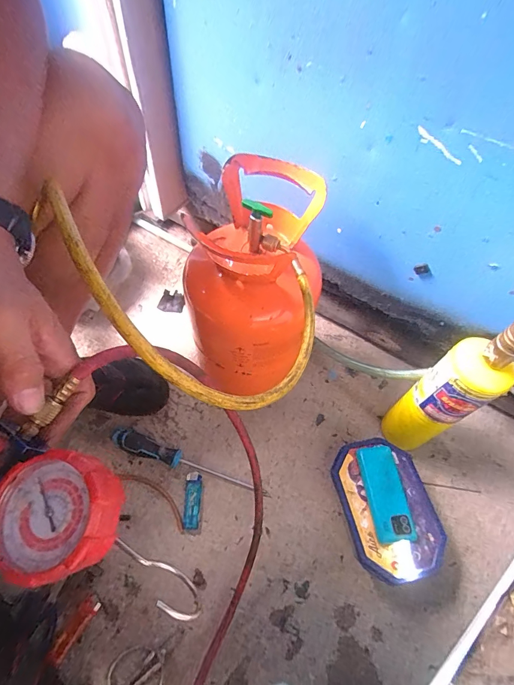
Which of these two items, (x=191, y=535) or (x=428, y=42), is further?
(x=191, y=535)

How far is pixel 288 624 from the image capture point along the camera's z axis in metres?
0.494

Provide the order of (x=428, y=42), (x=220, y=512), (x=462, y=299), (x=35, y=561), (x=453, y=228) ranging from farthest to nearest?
(x=220, y=512) → (x=462, y=299) → (x=453, y=228) → (x=428, y=42) → (x=35, y=561)

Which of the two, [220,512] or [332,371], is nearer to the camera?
[220,512]

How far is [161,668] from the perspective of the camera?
462 millimetres

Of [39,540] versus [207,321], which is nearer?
[39,540]

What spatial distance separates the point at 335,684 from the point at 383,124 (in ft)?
2.216

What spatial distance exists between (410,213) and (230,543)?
1.712 feet

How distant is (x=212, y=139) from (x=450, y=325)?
0.457m

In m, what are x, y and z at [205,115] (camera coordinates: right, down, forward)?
(-0.077, -0.335, 0.545)

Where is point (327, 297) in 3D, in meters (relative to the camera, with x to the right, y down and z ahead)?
(0.135, -0.085, 0.701)

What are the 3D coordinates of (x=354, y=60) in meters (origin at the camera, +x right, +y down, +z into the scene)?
(0.108, -0.310, 0.406)

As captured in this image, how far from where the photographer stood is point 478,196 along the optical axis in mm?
399

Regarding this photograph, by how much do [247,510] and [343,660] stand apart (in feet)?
0.722

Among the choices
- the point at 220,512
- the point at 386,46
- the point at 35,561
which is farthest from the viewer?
the point at 220,512

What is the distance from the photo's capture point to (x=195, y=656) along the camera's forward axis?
469 millimetres

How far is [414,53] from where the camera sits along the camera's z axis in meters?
0.333

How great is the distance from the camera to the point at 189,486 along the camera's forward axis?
22.41 inches

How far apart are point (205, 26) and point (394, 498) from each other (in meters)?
0.658

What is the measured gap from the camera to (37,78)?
0.955 ft

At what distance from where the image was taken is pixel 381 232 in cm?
50.4

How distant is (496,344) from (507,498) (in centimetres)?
34.7

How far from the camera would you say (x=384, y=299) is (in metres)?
0.587
